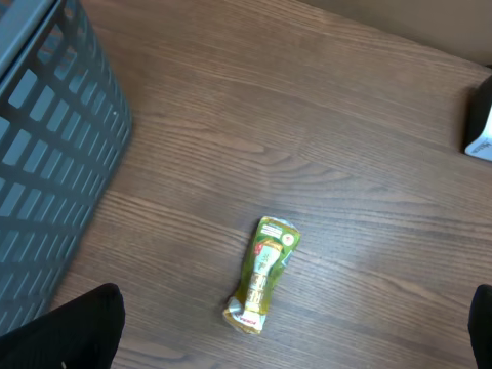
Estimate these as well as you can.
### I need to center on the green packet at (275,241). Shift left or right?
left

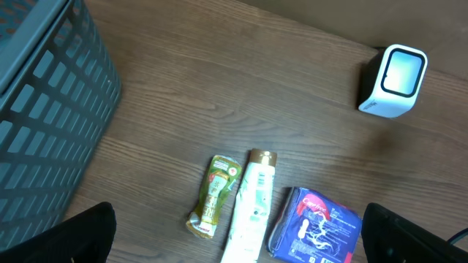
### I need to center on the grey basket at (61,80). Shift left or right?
left

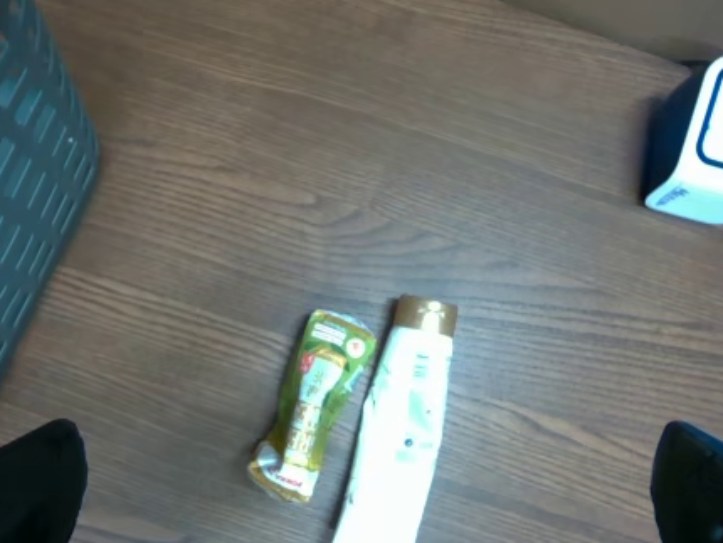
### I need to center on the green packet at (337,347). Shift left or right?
left

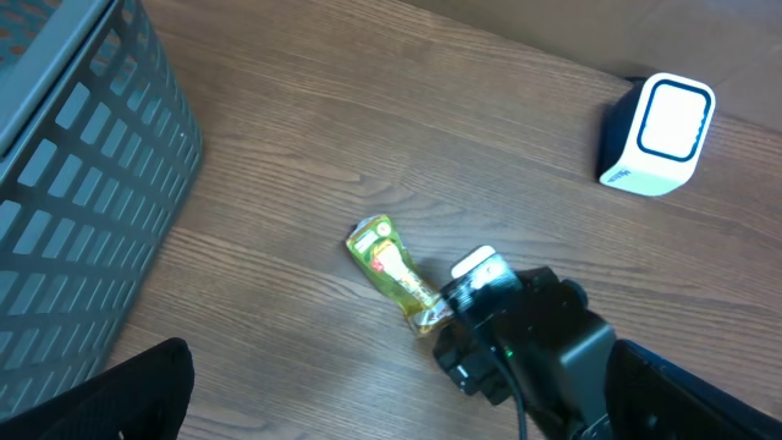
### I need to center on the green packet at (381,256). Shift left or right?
left

